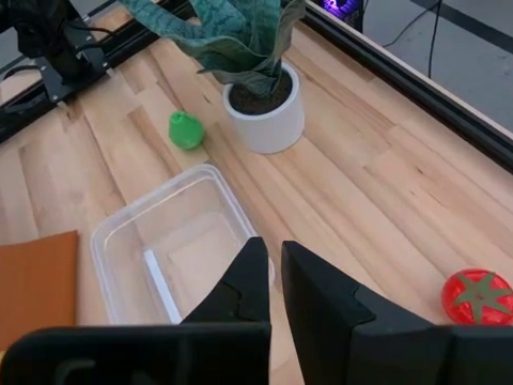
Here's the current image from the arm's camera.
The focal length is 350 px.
- Nudge the red tomato located at (480, 303) a little leftward in the picture: are the potted plant and the red tomato located at (480, 303) then further apart or closer together?
- Closer together.
- If the arm must grab whichever item is horizontally nearer the left edge of the image, which does it take, the potted plant or the red tomato located at (480, 303)?
- The potted plant.
- If a horizontal line sweeps up the photo from its bottom edge, which would it touch first, the potted plant or the red tomato located at (480, 303)?
- The red tomato.
